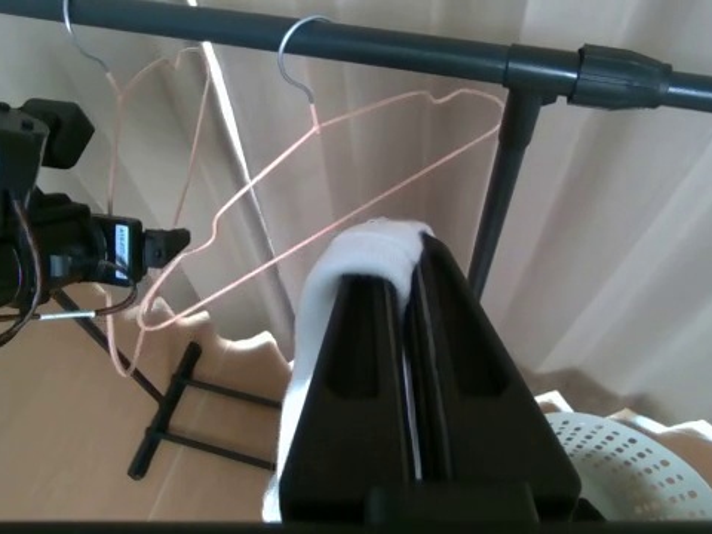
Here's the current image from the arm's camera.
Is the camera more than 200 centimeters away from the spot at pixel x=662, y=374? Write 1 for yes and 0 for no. 0
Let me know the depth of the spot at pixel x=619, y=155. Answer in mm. Around 656 millimeters.
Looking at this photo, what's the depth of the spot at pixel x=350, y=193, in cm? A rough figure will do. Roughly 83 centimeters from the viewpoint.
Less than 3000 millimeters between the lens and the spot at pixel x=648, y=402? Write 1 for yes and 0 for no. 1
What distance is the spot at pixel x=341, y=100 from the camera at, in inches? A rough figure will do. Around 26 inches.
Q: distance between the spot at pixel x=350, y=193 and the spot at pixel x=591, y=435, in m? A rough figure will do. Around 0.78 meters.
